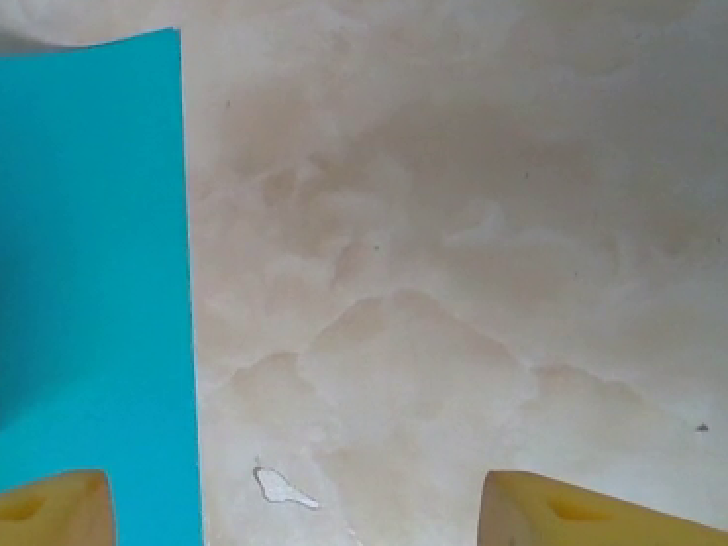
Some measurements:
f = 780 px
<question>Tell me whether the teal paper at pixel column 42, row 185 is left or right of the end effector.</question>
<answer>left</answer>
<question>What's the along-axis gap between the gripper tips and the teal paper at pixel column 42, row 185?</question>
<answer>4.8in</answer>
